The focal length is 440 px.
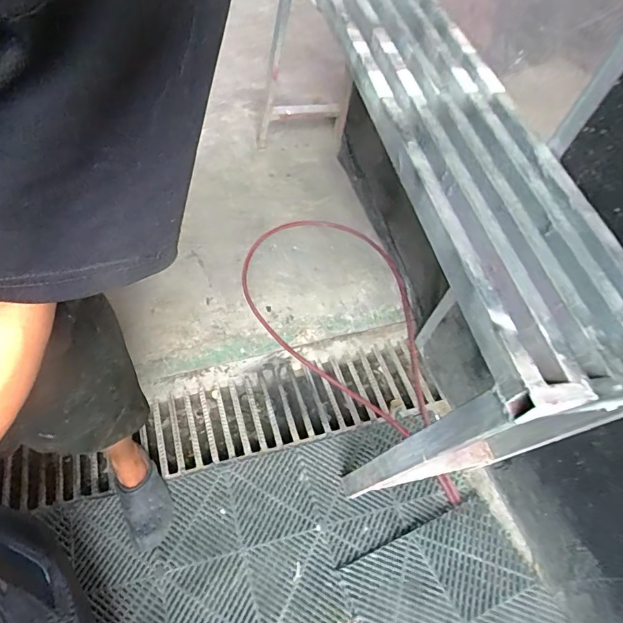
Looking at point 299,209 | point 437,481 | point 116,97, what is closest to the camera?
point 116,97

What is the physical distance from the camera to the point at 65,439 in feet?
1.872

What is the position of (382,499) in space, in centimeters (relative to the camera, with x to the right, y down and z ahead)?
(16.6, 47.8, 115.6)

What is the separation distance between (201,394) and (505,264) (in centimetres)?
88.6

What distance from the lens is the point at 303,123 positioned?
196.7cm

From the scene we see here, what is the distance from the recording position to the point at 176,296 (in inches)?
55.03

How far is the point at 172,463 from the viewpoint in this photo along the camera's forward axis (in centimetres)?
114.3

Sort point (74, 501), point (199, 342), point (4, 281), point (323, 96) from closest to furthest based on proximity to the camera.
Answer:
point (4, 281)
point (74, 501)
point (199, 342)
point (323, 96)

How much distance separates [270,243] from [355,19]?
0.717m

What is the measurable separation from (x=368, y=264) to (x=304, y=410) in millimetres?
576

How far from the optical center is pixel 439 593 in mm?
1045

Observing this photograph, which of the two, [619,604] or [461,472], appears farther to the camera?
[461,472]

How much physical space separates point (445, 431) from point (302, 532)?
0.536m

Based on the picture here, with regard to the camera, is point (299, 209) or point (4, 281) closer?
point (4, 281)

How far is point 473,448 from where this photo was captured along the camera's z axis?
3.465ft

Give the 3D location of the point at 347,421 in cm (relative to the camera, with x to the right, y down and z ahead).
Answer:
(8.7, 31.2, 127.1)

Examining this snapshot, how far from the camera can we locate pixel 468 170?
784 millimetres

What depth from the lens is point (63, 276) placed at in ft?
0.766

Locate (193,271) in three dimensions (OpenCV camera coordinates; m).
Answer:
(-0.413, -0.135, 1.466)

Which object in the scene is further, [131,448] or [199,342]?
[199,342]

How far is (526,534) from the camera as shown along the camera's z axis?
1.155m

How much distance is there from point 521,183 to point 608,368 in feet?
1.145

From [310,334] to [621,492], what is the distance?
0.789 metres
